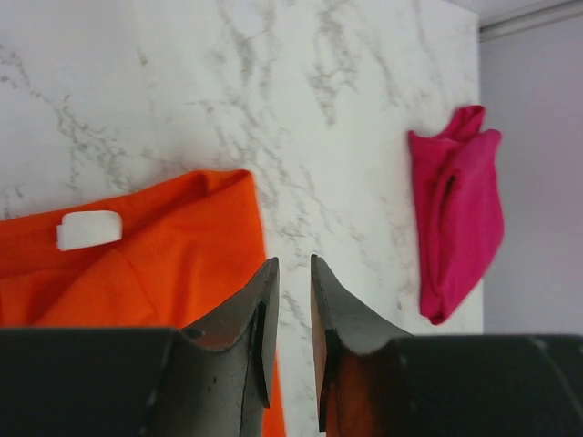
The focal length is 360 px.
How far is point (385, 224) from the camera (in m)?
0.373
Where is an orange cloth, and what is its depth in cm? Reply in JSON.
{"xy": [189, 250], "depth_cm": 20.4}
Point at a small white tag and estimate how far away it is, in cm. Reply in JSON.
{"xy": [82, 229], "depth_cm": 16.6}
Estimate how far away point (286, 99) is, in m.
0.262
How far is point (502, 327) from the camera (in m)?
0.671
